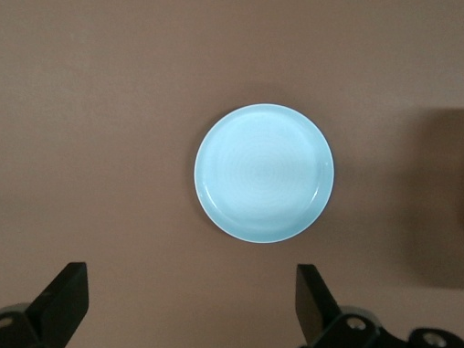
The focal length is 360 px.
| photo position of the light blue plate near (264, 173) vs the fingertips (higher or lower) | Higher. |
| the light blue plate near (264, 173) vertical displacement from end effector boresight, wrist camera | 0.3 cm up. |
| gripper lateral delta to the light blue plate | 7.9 cm to the right. |
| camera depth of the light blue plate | 48.4 cm. |
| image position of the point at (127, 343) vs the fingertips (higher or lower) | Lower. |
